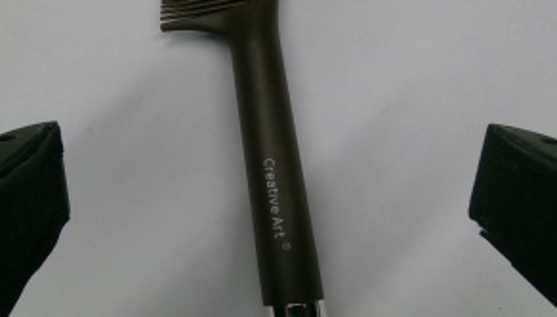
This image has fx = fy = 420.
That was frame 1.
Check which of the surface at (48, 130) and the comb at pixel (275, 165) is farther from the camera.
The comb at pixel (275, 165)
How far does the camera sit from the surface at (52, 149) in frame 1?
8.2 cm
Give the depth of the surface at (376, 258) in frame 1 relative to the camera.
14.7 cm
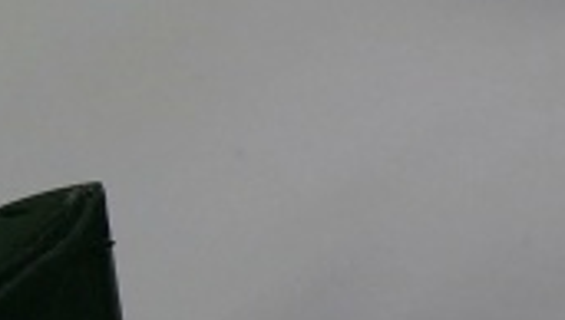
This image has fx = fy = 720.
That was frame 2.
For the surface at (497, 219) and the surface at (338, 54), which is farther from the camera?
The surface at (338, 54)
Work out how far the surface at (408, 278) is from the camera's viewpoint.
19.0 cm
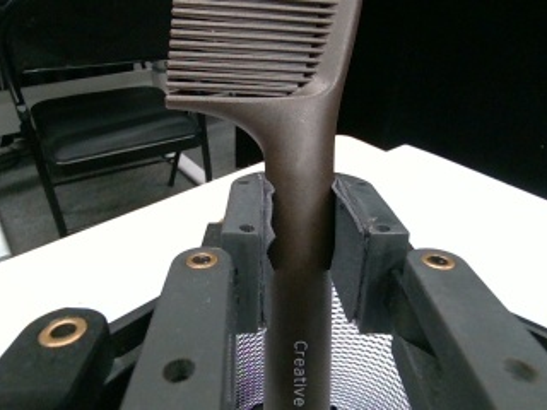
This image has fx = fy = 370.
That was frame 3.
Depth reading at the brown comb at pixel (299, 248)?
9.9 cm
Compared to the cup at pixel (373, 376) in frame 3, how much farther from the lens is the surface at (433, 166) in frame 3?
23.7 cm
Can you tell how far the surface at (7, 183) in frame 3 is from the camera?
145.8 cm
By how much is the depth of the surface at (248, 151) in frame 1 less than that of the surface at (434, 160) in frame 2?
7.4 cm
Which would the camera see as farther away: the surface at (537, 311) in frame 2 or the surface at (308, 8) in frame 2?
The surface at (308, 8) in frame 2
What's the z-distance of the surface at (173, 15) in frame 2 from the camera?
28.7 cm
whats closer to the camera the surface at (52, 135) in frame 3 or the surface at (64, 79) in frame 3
The surface at (52, 135) in frame 3
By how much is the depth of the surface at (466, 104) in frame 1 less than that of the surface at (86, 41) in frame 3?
61.9 cm
